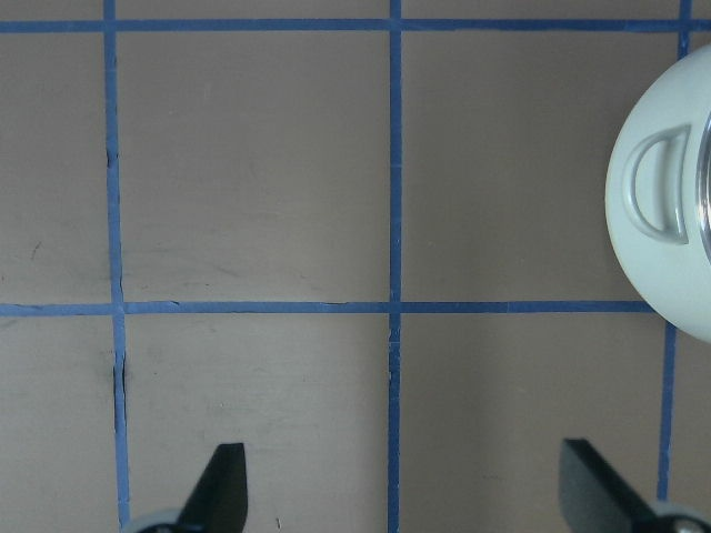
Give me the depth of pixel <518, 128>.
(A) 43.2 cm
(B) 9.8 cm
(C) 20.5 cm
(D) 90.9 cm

A

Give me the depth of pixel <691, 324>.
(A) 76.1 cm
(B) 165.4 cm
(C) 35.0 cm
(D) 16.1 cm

C

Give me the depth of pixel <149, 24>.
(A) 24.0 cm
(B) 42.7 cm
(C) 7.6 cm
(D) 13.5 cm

B

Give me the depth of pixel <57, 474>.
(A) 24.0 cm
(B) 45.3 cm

B

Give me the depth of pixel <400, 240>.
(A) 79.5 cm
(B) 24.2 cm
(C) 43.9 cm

C

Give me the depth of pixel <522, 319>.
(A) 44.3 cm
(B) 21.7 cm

A

